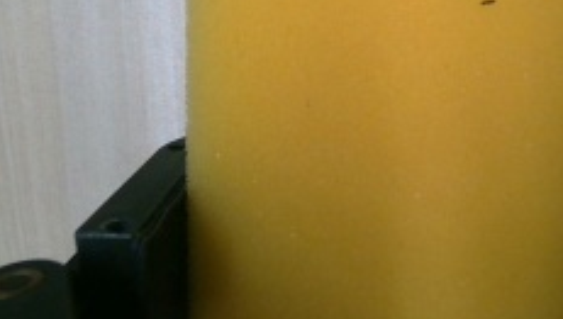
Seen from the camera, the sponge @ column 427, row 113 lies at a depth of 5.9 centimetres.
Between the spot at pixel column 154, row 169 and the spot at pixel column 449, row 305, the one that lies farther from the camera is the spot at pixel column 154, row 169.
The distance from the camera to the spot at pixel column 439, row 249 comes out to 6.0 centimetres.
Comparing the spot at pixel column 145, row 30 with the spot at pixel column 357, row 193, the object at greater depth is the spot at pixel column 145, row 30.
Relative to the camera, the spot at pixel column 308, row 66 sits at a depth of 6.1 centimetres.
The depth at the spot at pixel column 359, row 23 is 5.9 centimetres.
